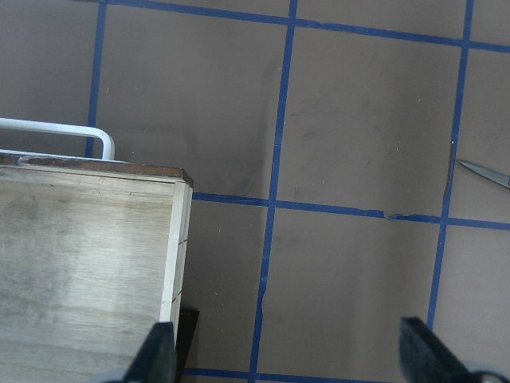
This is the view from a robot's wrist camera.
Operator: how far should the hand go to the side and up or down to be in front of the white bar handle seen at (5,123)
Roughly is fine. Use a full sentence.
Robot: To center the white bar handle seen at (5,123) on the tool axis, the gripper moves 10 inches left and 4 inches up.
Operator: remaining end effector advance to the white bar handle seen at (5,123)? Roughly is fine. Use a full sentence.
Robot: Projected onto the approach axis, the distance from the fingertips to the white bar handle seen at (5,123) comes to 7 inches.
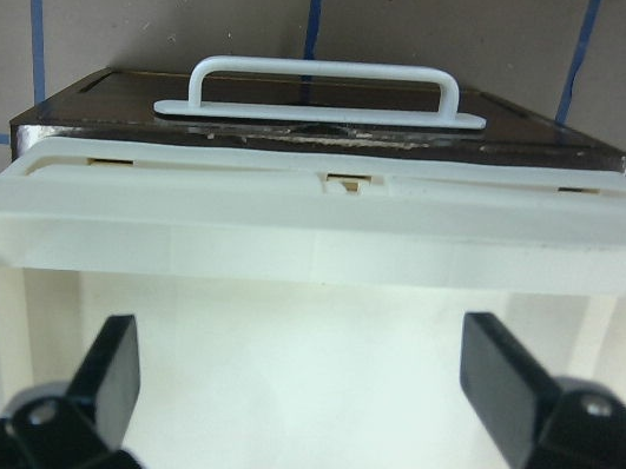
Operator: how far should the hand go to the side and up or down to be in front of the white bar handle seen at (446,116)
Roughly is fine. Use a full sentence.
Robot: To center the white bar handle seen at (446,116) on the tool axis, the gripper moves 4 inches right and 2 inches up.
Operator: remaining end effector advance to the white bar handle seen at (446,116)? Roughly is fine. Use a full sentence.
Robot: Projected onto the approach axis, the distance from the fingertips to the white bar handle seen at (446,116) comes to 8 inches.
